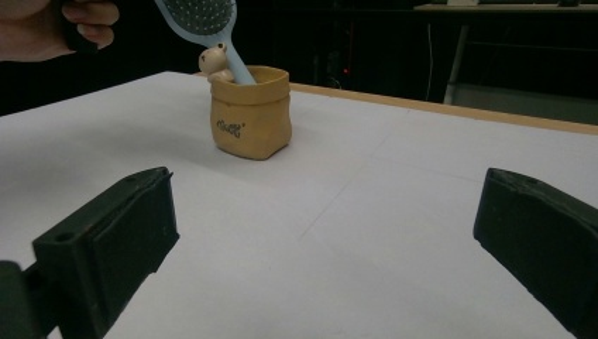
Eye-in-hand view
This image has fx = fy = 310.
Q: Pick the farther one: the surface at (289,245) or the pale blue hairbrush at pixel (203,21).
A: pale blue hairbrush at pixel (203,21)
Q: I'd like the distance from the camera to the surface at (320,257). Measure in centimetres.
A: 19.5
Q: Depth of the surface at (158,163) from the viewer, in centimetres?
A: 31.0
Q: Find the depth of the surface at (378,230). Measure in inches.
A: 8.4
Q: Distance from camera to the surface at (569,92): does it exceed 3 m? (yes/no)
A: No
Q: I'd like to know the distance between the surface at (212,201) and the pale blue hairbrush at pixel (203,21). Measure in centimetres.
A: 17.1
